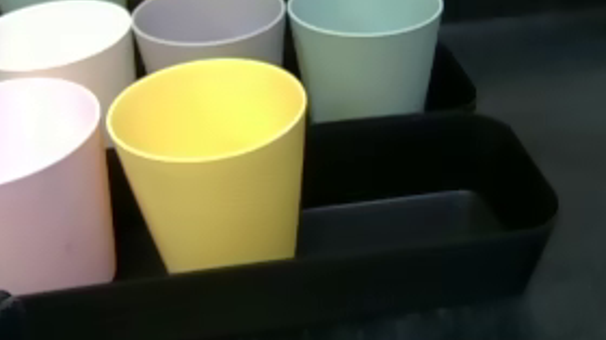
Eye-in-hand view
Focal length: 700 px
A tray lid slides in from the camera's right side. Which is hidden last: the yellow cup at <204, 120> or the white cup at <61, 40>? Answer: The white cup
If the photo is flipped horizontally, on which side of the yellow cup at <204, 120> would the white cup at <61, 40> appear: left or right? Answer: Right
